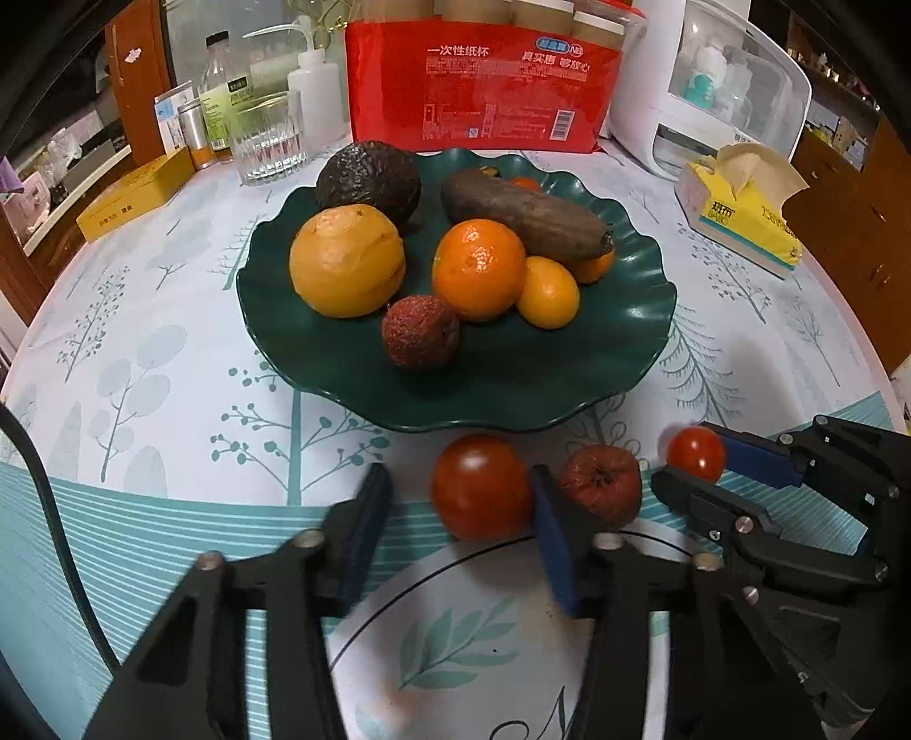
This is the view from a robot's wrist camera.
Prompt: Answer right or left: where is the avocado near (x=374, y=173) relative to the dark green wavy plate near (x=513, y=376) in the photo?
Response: Left.

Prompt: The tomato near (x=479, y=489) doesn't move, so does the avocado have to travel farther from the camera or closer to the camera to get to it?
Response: Closer.

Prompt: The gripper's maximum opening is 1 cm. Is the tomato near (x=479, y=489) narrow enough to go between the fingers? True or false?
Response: False.

